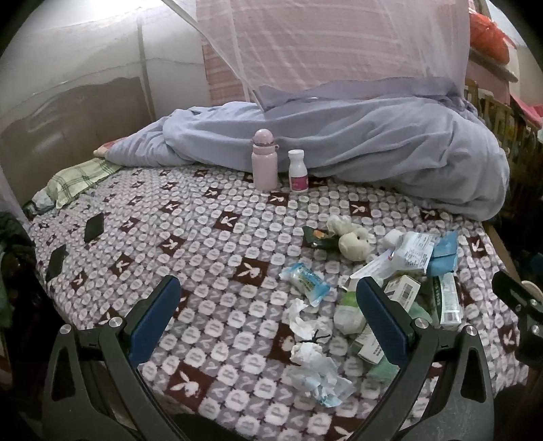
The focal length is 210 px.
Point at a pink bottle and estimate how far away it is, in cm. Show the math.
Location: (264, 156)
Edge pixels: (251, 160), (277, 160)
Span in pixels = 277 − 251 = 26 px
Physical span ≈ 6.6 cm
Distance from the camera = focal length × physical span / span in pixels = 210 × 6.6 / 26 = 53.3 cm
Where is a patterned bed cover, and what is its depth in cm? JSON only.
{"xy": [199, 224], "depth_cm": 46.6}
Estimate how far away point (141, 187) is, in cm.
69.7
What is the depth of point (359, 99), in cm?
48.1
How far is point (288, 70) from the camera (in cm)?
44.9
